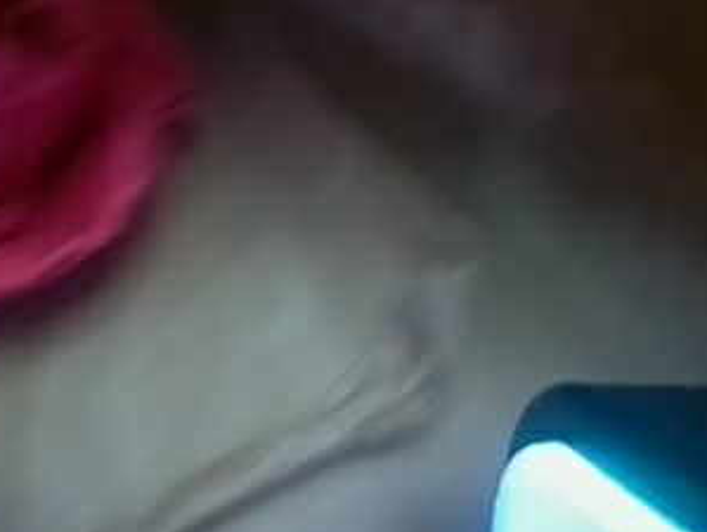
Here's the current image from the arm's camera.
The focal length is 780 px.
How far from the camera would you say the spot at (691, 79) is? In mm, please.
~103 millimetres

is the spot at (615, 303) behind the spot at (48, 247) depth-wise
yes

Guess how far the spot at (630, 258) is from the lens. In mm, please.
~114 millimetres

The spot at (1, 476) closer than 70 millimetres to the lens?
no

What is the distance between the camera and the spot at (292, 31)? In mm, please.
~117 millimetres

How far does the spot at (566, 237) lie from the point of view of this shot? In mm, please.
~114 millimetres

